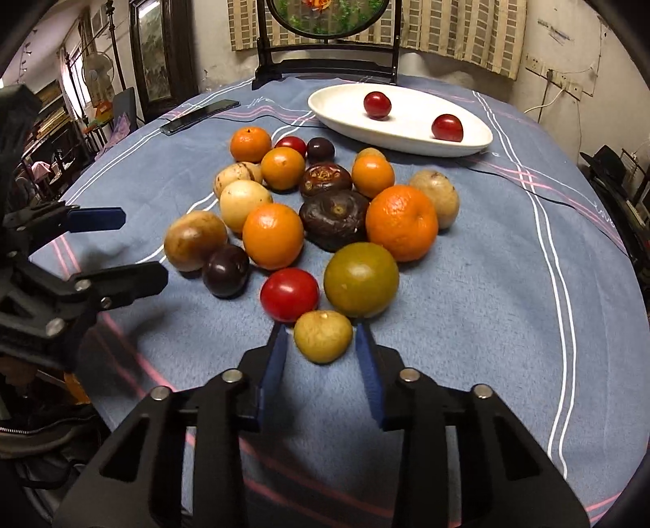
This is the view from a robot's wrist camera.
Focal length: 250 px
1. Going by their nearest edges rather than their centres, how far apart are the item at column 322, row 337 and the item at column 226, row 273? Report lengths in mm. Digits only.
42
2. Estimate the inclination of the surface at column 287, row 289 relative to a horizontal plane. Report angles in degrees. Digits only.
16
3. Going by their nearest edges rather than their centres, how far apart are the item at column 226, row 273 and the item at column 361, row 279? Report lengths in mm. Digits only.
46
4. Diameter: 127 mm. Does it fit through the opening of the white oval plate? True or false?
True.
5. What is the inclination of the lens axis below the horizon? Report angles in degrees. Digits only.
52
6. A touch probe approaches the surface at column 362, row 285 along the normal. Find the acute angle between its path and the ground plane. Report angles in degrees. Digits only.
53
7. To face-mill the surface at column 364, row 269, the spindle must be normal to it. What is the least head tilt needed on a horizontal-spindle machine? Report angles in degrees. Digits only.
77
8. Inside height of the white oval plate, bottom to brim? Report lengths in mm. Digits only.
29
